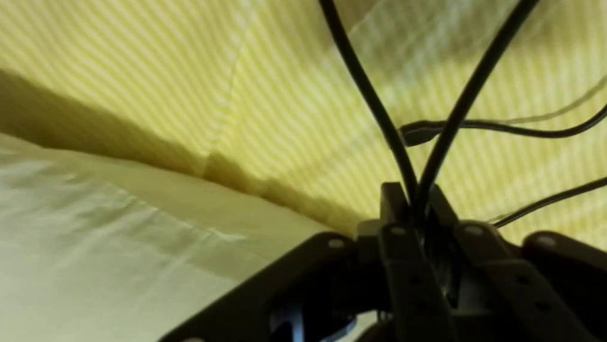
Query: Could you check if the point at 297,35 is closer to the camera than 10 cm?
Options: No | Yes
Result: No
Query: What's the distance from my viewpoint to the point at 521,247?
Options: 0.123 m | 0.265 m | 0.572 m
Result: 0.123 m
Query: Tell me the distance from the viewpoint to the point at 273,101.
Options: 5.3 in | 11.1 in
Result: 11.1 in
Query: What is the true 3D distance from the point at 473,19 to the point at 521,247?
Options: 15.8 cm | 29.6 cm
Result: 15.8 cm
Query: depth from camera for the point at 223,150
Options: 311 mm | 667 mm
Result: 311 mm
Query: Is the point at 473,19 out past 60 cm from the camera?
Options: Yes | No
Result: No
